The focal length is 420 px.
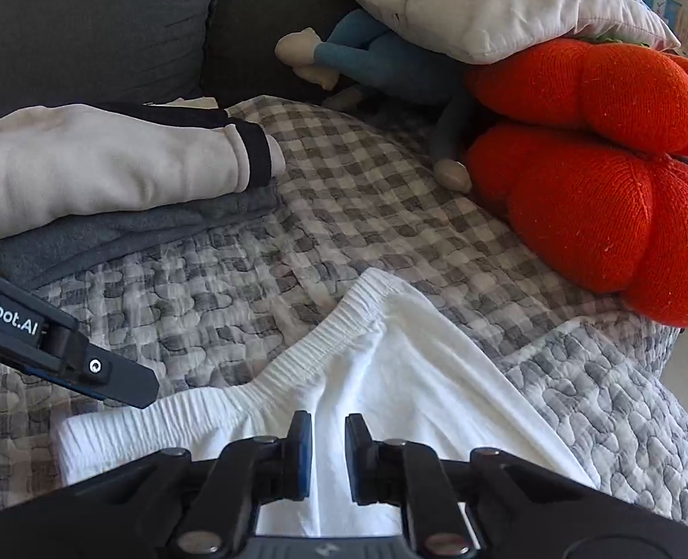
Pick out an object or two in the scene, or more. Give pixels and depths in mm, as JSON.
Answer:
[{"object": "checked quilt", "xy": [263, 260], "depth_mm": 315}, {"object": "white shorts", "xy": [411, 374], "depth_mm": 230}]

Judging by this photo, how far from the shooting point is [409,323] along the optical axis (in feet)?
0.852

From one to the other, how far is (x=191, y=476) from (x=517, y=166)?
39.1cm

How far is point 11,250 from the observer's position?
0.724 ft

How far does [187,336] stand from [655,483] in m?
0.320

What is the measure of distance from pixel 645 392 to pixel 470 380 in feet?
0.488

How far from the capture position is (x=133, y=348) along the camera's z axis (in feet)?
0.760

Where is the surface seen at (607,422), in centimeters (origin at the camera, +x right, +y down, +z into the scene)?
(17.2, 8.7, 22.2)

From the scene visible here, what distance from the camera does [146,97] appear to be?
461mm

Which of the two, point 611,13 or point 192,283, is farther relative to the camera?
point 611,13

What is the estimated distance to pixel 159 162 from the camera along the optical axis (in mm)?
267

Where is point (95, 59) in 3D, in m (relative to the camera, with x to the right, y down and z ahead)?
(-0.297, -0.280, 0.401)

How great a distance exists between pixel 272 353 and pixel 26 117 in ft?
1.038

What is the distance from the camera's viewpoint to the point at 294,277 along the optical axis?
0.983 feet

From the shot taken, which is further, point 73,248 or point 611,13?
point 611,13

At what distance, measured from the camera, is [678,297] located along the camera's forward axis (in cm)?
27.7

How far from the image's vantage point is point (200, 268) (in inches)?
11.76

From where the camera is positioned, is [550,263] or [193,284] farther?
[550,263]
